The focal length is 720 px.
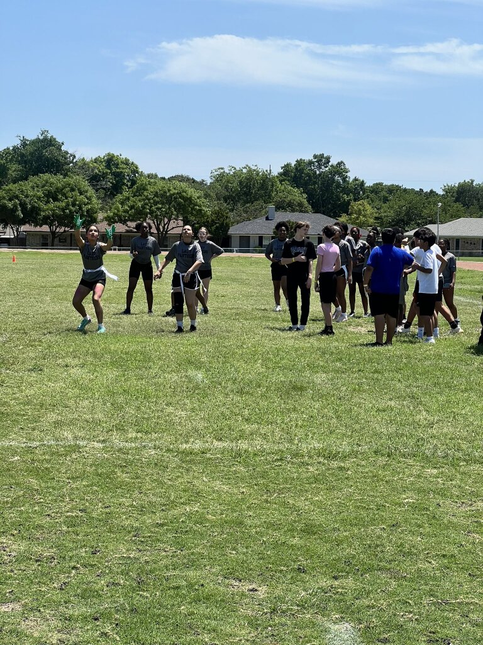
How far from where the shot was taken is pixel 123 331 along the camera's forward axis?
44.2 ft

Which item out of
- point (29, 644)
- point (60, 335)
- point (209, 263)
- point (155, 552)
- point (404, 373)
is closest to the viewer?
point (29, 644)

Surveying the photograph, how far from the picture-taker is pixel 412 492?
5.57m

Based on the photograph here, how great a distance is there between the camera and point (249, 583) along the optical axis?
4.14 meters

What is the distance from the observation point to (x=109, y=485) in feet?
18.6

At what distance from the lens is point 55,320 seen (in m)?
14.9

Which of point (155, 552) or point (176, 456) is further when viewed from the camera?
point (176, 456)

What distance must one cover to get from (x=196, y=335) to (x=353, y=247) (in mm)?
4900

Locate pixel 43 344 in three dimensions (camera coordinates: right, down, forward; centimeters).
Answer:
(-322, 35, 1173)

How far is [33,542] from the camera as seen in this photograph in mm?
4613

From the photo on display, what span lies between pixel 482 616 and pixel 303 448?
2.96 m

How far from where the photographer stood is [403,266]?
12070 millimetres

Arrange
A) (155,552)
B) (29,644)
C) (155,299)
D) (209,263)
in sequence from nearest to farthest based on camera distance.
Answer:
(29,644)
(155,552)
(209,263)
(155,299)

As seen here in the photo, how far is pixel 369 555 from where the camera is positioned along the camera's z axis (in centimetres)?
449

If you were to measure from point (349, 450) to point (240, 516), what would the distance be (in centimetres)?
181

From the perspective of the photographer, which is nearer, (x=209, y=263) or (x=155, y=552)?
(x=155, y=552)

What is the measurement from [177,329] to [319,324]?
3185 mm

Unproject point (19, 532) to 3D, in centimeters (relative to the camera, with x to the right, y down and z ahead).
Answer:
(-147, 138, 475)

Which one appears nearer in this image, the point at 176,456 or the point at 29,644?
the point at 29,644

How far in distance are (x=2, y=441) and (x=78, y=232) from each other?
6.71m

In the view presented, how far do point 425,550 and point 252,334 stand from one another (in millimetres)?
8802

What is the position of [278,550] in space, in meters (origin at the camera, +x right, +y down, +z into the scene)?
(0.24, 1.44, 4.55)

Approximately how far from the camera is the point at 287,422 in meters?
7.50
